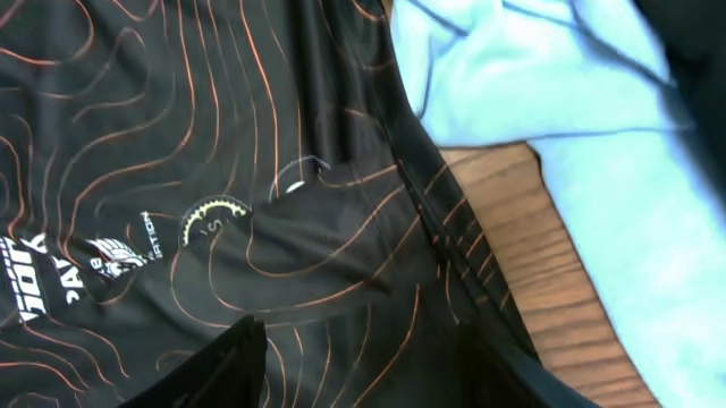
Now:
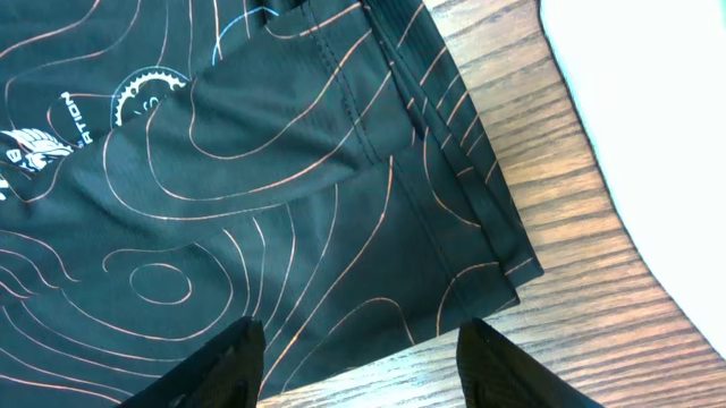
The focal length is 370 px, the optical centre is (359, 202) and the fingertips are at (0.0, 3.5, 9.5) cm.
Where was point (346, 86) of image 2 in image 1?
[382, 225]
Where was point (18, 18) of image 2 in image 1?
[117, 153]
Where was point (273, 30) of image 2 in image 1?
[325, 179]
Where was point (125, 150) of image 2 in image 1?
[190, 265]
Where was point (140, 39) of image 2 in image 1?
[211, 173]
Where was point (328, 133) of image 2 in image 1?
[366, 263]
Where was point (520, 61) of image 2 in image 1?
[525, 208]
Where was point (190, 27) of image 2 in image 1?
[253, 167]
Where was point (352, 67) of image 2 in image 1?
[388, 211]
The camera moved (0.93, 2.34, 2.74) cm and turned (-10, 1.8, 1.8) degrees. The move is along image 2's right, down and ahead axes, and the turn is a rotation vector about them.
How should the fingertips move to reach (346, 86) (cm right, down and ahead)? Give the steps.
Same point in image 1: (382, 225)
Lens distortion: small
Corrected for the turn = (382, 225) rotated by (10, -1.8, -1.8) degrees = (370, 160)
Parallax in y = 160 − 86 = 74 px
Pixels from centre = 160 − 202 = -42 px
Depth = (focal length × move down − pixels from centre × move ahead) ÷ parallax = (370 × 2.34 − (-42) × 2.74) ÷ 74 = (865.8 − (-115.08)) ÷ 74 = 980.88 ÷ 74 = 13.3 cm
Right of the camera = (x − centre x) × depth ÷ focal length = (346 − 359) × 13.3 ÷ 370 = -0.5 cm
Down from the camera = (y − centre y) × depth ÷ focal length = (86 − 202) × 13.3 ÷ 370 = -4.2 cm
Offset = (right, down, depth) − fingertips = (-0.5, -4.2, 13.3) − (0.0, 3.5, 9.5) = (-0.5, -7.7, 3.8) cm
Would the fingertips close on that exact spot? no
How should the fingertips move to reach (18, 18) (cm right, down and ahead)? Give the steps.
Same point in image 1: (117, 153)
Lens distortion: small
Corrected for the turn = (117, 153) rotated by (10, -1.8, -1.8) degrees = (88, 92)
Parallax in y = 92 − 18 = 74 px
Pixels from centre = 92 − 202 = -110 px
Depth = (focal length × move down − pixels from centre × move ahead) ÷ parallax = (370 × 2.34 − (-110) × 2.74) ÷ 74 = (865.8 − (-301.4)) ÷ 74 = 1167.2 ÷ 74 = 15.8 cm
Right of the camera = (x − centre x) × depth ÷ focal length = (18 − 359) × 15.8 ÷ 370 = -14.6 cm
Down from the camera = (y − centre y) × depth ÷ focal length = (18 − 202) × 15.8 ÷ 370 = -7.9 cm
Offset = (right, down, depth) − fingertips = (-14.6, -7.9, 15.8) − (0.0, 3.5, 9.5) = (-14.6, -11.4, 6.3) cm
Would the fingertips close on that exact spot? no
